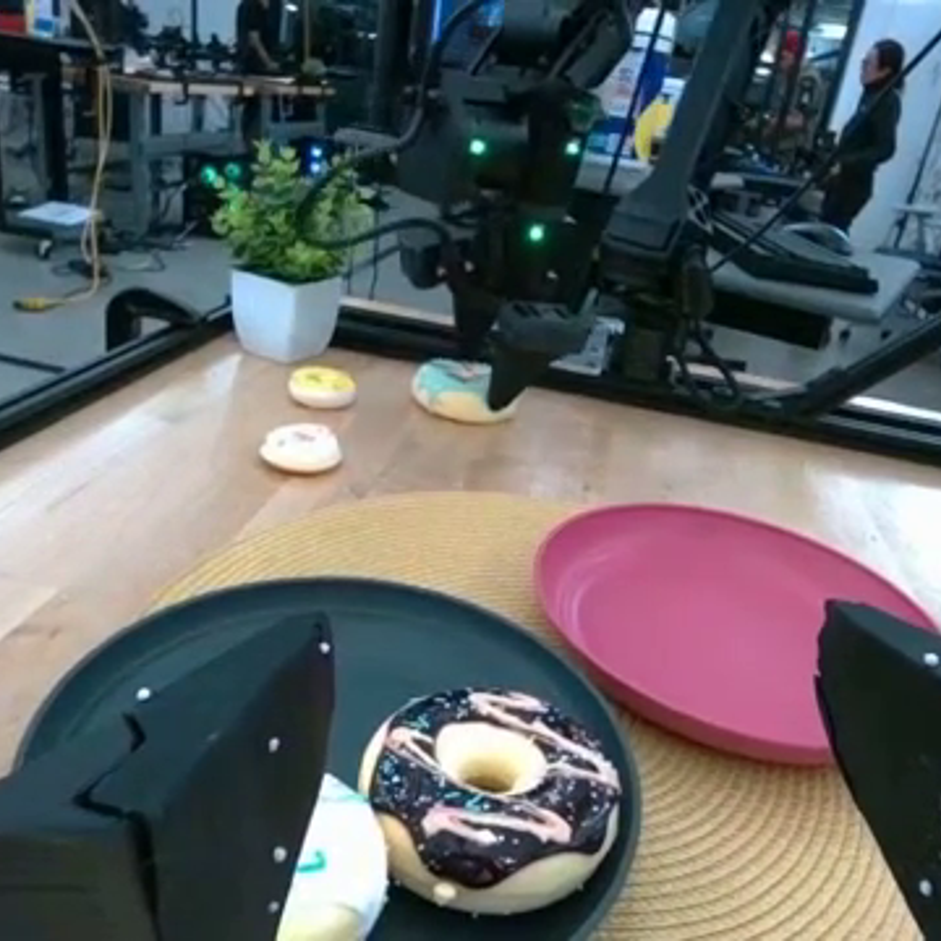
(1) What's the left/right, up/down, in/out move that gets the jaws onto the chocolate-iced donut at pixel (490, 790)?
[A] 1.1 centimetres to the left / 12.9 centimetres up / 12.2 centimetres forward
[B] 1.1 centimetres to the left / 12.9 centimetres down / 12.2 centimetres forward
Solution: B
